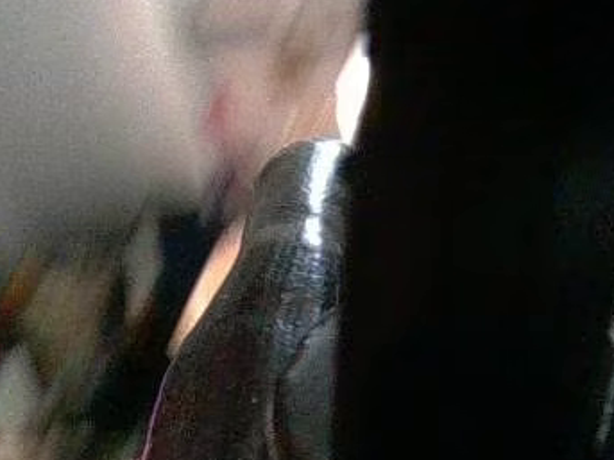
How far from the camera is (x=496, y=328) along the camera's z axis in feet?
0.18

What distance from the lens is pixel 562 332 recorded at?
0.05 m

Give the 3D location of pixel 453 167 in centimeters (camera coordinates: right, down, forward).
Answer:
(1.0, -0.4, 5.1)

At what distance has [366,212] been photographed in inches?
2.17

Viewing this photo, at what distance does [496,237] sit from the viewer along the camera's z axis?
5.2 centimetres

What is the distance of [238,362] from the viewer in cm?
6.7

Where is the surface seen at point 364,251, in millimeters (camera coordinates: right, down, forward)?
(5, 2, 56)

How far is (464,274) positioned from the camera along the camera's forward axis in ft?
0.17

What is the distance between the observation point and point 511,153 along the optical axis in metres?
0.05

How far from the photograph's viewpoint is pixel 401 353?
5.7 centimetres

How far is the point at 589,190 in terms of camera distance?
5.1 centimetres

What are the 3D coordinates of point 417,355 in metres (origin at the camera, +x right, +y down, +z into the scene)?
(0.009, 0.009, 0.056)

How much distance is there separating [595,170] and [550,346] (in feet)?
0.04
